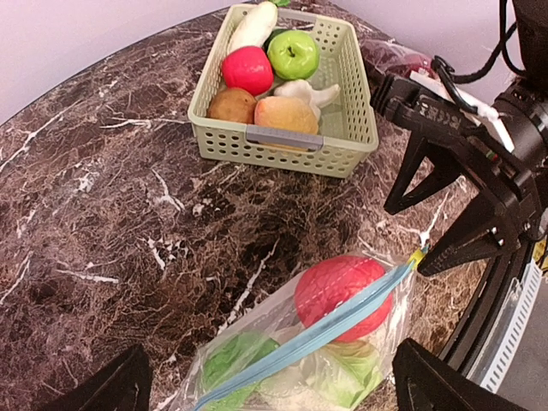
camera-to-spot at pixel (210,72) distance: 33.8 cm
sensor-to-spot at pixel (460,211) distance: 37.7 cm
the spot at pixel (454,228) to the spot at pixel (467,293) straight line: 24.1 cm
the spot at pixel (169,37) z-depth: 48.4 cm
